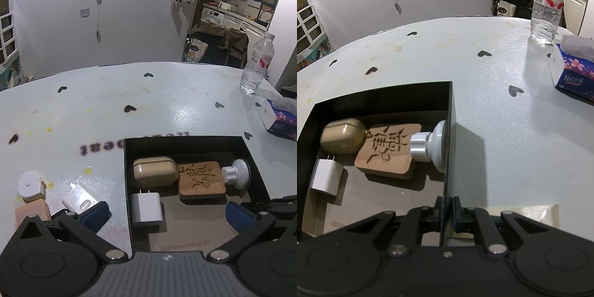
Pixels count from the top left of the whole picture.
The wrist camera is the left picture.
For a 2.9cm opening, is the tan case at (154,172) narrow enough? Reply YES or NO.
NO
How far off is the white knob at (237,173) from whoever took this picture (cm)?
Close to 26.8cm.
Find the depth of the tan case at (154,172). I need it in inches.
The camera is 9.8in from the tan case at (154,172).
